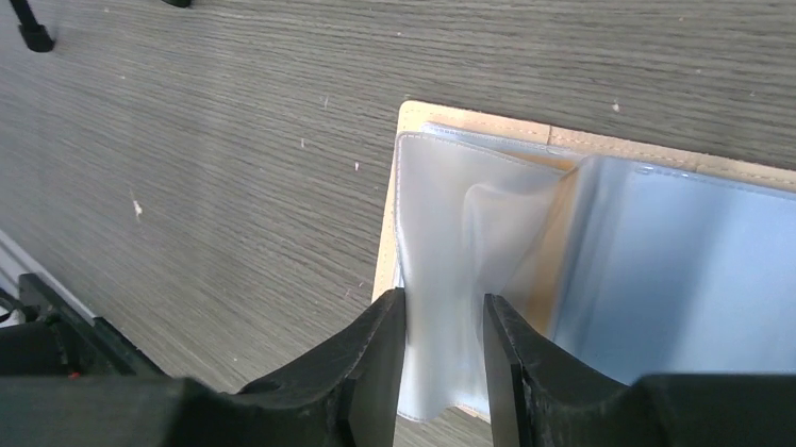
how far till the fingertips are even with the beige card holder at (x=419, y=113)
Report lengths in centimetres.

Around 6.4 centimetres forward.

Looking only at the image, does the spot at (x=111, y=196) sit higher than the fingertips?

Yes.

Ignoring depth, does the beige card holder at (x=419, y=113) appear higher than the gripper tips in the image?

Yes.

